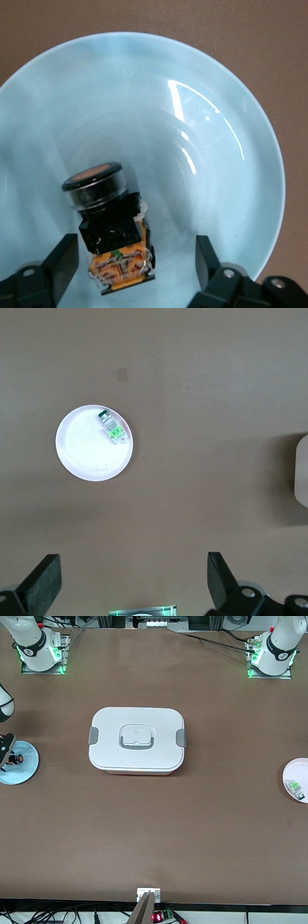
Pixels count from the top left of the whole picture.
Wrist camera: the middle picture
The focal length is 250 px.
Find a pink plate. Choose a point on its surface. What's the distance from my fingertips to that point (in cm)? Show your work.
Where the fingertips would meet: at (135, 558), depth ≈ 16.4 cm
Pink plate: at (79, 452), depth ≈ 61.7 cm
Forward = object depth − fingertip depth = 61.7 − 16.4 = 45.3 cm
Right of the fingertips ≈ -16.9 cm
Down from the fingertips ≈ -9.2 cm
Total distance = √(forward² + right² + down²) = √(45.3² + (-16.9)² + (-9.2)²) = 49.2 cm
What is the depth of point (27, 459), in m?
0.61
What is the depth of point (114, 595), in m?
0.69
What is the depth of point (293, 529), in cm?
68.8
